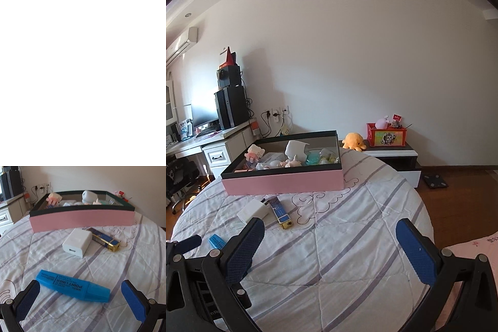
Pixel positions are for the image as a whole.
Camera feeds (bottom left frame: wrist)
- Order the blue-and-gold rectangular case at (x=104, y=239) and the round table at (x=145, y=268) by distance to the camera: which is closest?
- the round table
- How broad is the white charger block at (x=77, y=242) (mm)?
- 43 millimetres
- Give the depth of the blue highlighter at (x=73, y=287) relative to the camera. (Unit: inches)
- 4.5 inches
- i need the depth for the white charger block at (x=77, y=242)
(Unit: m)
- 0.168 metres
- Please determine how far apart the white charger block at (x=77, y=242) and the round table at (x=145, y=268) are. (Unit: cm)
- 13.1 centimetres
